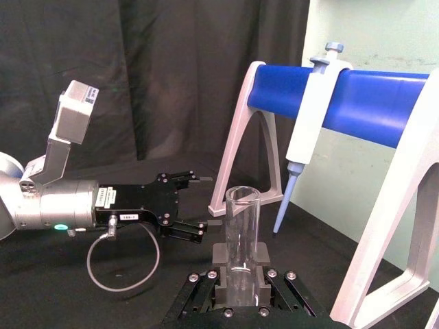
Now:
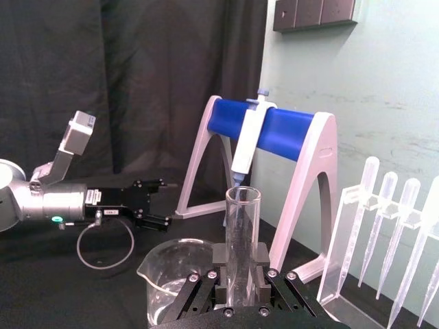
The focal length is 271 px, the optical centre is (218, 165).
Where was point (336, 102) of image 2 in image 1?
[408, 66]
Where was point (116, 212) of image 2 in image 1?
[136, 216]
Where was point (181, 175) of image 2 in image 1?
[215, 162]
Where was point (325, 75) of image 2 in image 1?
[394, 32]
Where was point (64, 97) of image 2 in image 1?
[78, 74]
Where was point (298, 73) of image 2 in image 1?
[355, 33]
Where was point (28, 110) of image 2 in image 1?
[39, 90]
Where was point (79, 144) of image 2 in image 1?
[75, 129]
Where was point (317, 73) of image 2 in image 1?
[383, 30]
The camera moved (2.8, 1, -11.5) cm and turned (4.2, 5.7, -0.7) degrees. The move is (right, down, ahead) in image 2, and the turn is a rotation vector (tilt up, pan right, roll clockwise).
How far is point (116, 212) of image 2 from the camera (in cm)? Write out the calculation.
Match in image 1: (136, 216)
Lens distortion: small
Without the rotation = (136, 216) rotated by (-4.2, -5.7, 0.7) degrees = (103, 238)
Shift in y = 238 - 212 = 26 px
Pixels from centre = 238 - 165 = 73 px
Depth = (focal length * move down - pixels from centre * move ahead) / shift = (271 * 1 - 73 * (-11.5)) / 26 = (271 - (-839.5)) / 26 = 1110.5 / 26 = 42.7 cm
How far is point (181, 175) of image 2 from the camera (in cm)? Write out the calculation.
Match in image 1: (215, 162)
Lens distortion: small
Without the rotation = (215, 162) rotated by (-4.2, -5.7, 0.7) degrees = (188, 182)
Shift in x = 188 - 181 = 7 px, too small to triangulate
Estimated depth ~ 88.0 cm
